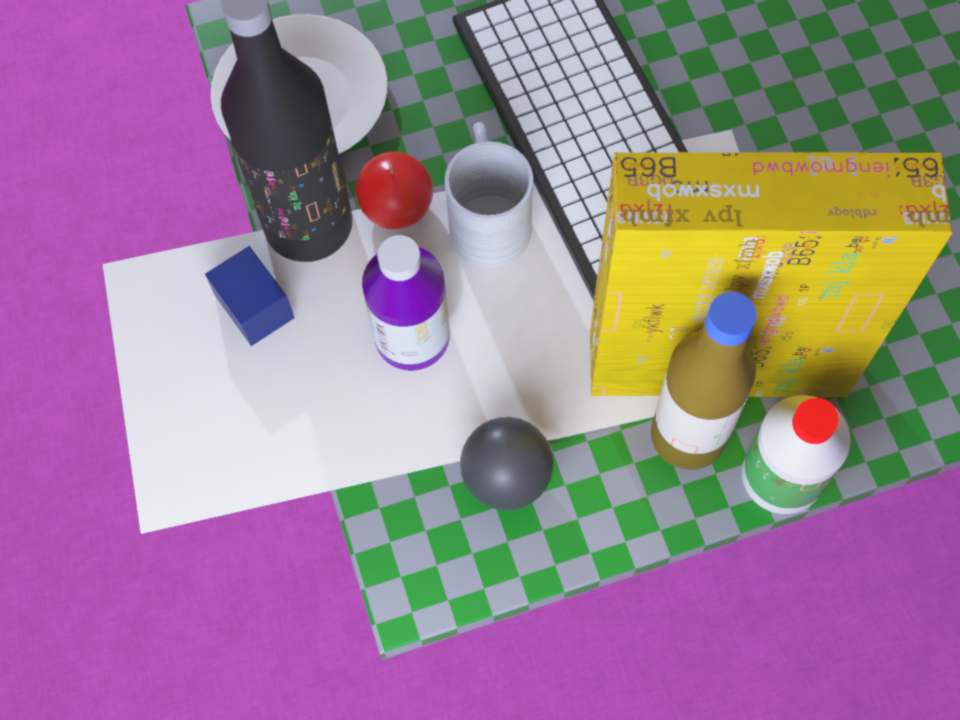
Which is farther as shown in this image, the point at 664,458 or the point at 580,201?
the point at 580,201

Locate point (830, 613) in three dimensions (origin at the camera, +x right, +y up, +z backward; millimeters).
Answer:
(497, -360, -1955)

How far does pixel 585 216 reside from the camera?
114.3cm

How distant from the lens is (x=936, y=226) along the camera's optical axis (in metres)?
0.836

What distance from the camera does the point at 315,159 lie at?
1018 mm

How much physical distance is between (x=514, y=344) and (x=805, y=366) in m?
0.233

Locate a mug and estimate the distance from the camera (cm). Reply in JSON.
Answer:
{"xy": [489, 192], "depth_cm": 116.2}

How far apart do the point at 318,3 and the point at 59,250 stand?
1.093 metres

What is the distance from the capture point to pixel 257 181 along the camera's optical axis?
1.037 metres

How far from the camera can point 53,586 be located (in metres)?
1.993

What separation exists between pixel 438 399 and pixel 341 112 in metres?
0.282

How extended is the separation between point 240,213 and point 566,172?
1154 mm

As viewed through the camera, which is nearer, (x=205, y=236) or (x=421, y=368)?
(x=421, y=368)

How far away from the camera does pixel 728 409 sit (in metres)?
0.955

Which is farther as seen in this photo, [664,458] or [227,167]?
[227,167]

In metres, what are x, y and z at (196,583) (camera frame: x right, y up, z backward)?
(-0.410, -0.323, -1.990)

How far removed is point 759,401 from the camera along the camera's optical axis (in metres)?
1.098

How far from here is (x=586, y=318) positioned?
1.127m
